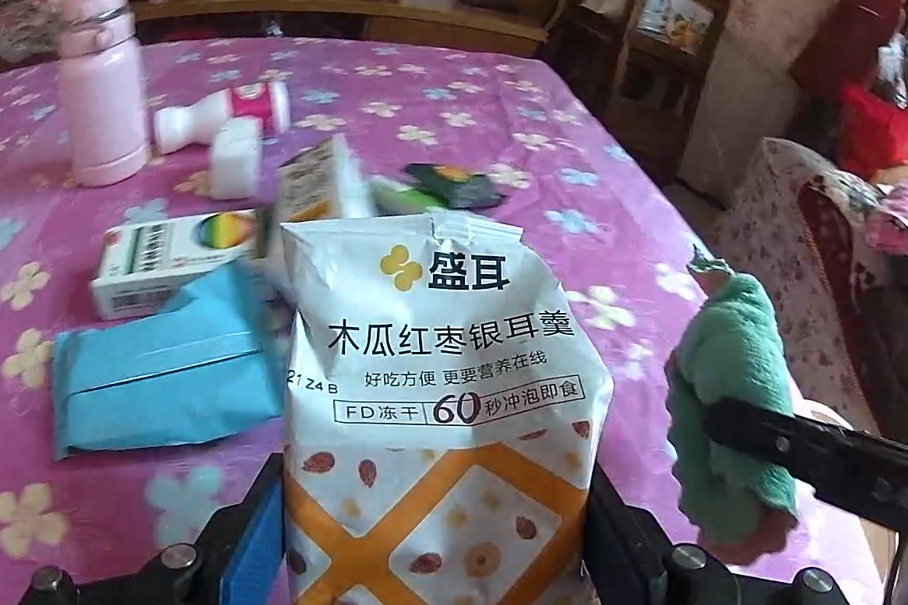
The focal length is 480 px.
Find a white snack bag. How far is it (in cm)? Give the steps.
Location: (448, 389)
Edges: (287, 449), (598, 437)
Apparent span = √((598 - 287)² + (449 - 437)²) = 311 px
Real span ≈ 6.7 cm
Depth = focal length × real span / apparent span = 480 × 6.7 / 311 = 10.3 cm
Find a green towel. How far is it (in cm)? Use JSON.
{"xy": [730, 354], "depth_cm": 16.6}
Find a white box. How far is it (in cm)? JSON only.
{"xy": [149, 263], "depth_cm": 21.9}
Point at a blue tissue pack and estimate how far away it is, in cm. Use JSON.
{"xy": [193, 371], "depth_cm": 18.8}
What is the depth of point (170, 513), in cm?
16.8
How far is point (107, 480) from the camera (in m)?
0.169
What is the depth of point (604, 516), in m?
0.089
